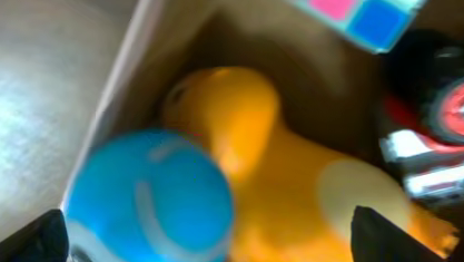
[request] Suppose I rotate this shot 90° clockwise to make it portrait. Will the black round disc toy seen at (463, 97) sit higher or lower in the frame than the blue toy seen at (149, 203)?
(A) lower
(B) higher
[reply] A
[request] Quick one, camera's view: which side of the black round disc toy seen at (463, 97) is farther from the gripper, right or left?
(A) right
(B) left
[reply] A
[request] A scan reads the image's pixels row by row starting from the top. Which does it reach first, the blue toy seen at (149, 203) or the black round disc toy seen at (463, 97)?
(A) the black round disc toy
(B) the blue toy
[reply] A
